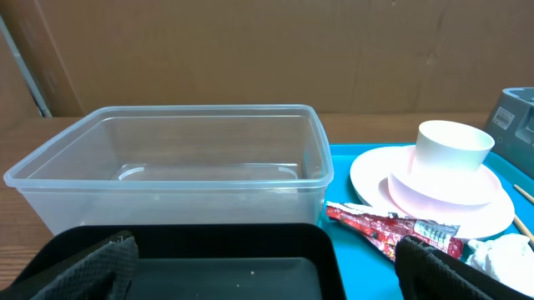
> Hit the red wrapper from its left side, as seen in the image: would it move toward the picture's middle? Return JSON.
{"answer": "no"}
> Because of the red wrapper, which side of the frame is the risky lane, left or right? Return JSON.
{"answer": "right"}
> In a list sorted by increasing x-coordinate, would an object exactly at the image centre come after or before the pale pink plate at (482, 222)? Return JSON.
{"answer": "before"}
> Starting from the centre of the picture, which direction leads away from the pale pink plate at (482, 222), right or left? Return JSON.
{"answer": "left"}
